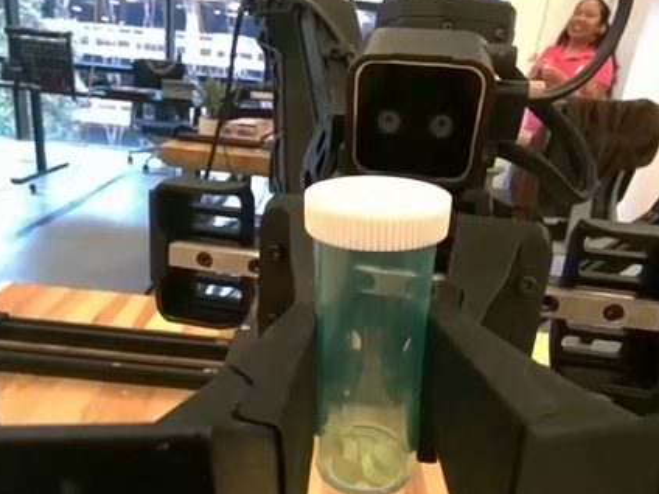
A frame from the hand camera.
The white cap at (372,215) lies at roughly 8.3 cm from the camera.
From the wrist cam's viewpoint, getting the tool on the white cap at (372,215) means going up.
